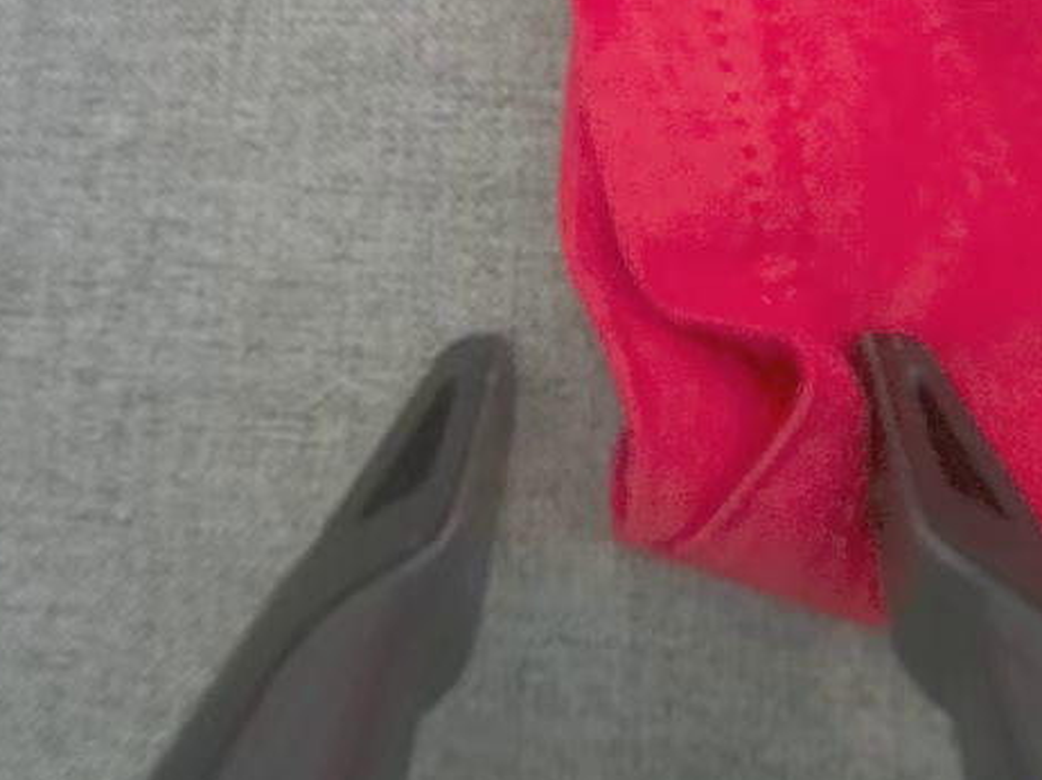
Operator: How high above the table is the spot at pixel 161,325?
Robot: ~0.000 metres
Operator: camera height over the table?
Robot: ~0.099 metres
